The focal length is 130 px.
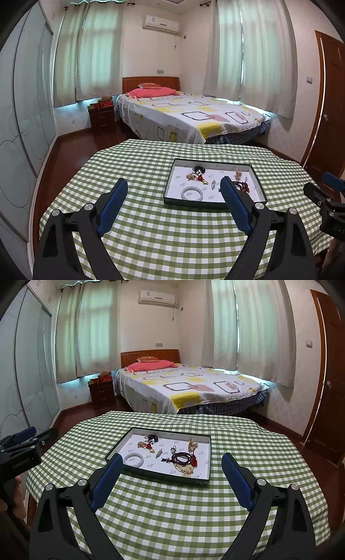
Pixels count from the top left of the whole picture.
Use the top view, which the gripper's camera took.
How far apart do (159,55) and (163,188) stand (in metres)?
2.975

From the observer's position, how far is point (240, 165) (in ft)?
1.645

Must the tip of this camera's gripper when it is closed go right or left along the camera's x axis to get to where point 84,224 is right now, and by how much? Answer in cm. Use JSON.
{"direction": "left", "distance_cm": 5.2}

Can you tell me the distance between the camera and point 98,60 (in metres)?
1.732

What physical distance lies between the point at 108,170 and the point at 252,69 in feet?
6.842

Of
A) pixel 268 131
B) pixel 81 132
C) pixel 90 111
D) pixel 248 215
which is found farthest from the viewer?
pixel 81 132

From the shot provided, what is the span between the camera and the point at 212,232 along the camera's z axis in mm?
279

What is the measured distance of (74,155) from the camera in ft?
4.717

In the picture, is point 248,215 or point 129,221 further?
point 129,221

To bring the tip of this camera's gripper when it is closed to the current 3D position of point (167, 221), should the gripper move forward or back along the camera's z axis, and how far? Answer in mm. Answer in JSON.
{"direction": "forward", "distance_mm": 182}

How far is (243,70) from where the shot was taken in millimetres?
1640

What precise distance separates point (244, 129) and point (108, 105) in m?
2.017

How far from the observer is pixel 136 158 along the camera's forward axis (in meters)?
0.587

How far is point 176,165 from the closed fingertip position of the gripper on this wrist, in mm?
412

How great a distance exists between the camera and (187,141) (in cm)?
86.0

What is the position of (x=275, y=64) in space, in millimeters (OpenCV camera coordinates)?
(1340, -1060, 1130)

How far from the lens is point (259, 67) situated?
134.3 centimetres

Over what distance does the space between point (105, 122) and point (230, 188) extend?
232.6 centimetres

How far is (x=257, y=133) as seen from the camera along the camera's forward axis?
1402 millimetres

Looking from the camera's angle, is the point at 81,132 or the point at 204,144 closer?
the point at 204,144

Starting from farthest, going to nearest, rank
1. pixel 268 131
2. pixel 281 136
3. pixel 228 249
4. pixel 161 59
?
pixel 161 59, pixel 268 131, pixel 281 136, pixel 228 249

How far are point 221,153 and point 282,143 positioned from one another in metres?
1.547

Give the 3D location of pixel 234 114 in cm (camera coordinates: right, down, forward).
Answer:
(62.5, -30.3, 124.8)

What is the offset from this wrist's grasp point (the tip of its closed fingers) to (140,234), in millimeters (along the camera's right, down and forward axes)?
(-87, 194, 140)

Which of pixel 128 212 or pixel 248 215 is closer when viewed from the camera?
pixel 248 215

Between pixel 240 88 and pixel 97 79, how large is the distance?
8.094 feet

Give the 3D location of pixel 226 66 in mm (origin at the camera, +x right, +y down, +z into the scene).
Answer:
(844, -1270, 1771)
